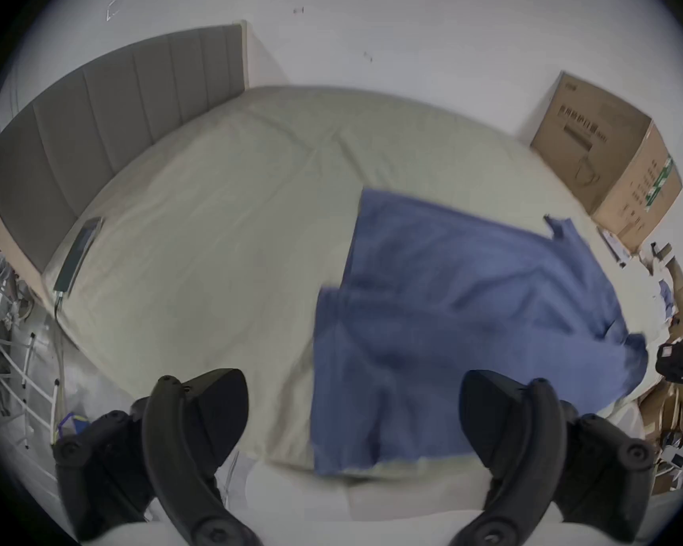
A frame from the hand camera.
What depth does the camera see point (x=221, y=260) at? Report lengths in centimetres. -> 24 centimetres
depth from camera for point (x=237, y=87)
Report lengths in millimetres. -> 719 millimetres
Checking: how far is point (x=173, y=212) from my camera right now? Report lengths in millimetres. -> 281 millimetres
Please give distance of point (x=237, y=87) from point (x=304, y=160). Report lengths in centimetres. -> 84 centimetres
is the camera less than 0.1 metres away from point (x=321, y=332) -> no
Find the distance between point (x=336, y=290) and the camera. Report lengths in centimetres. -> 23 centimetres
